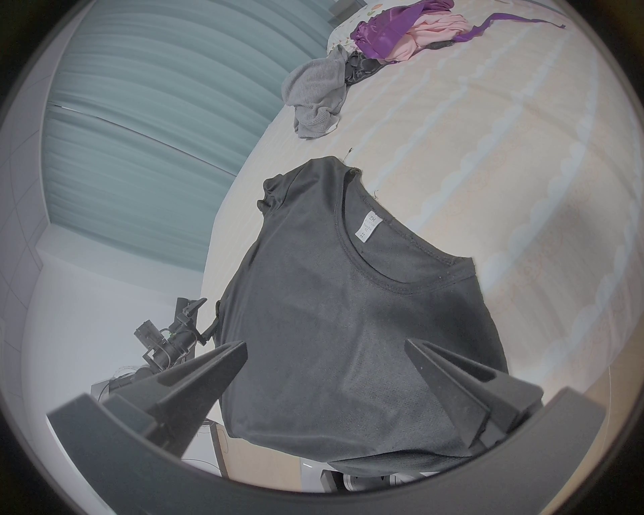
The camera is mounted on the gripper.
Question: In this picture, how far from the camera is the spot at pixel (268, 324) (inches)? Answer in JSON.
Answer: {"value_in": 10.3}

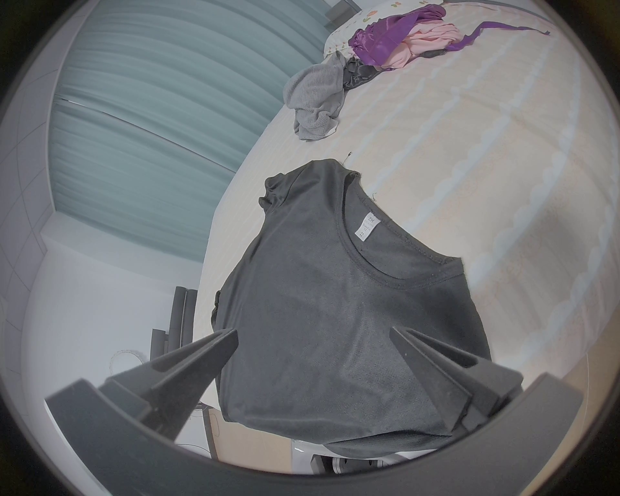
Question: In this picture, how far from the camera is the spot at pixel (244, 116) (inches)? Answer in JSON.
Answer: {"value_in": 44.0}

